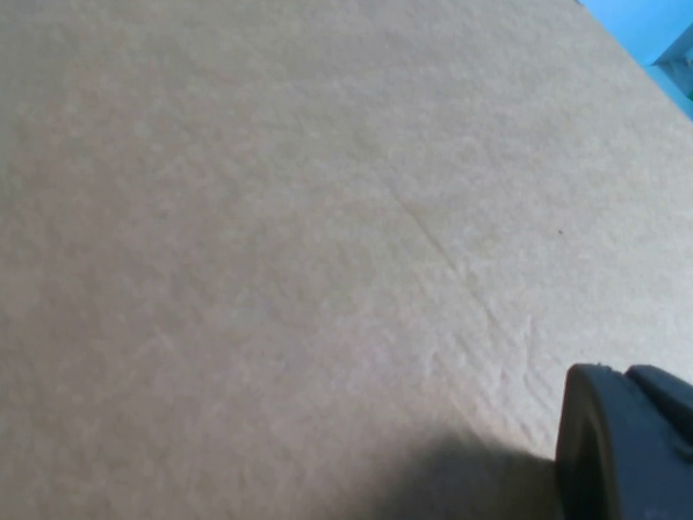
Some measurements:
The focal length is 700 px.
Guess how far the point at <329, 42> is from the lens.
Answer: The point at <329, 42> sits about 16.5cm away.
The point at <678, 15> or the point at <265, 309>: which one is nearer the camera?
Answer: The nearer one is the point at <265, 309>.
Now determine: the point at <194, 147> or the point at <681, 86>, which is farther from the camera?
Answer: The farther one is the point at <681, 86>.
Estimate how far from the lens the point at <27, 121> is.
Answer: It's roughly 11.0cm from the lens.
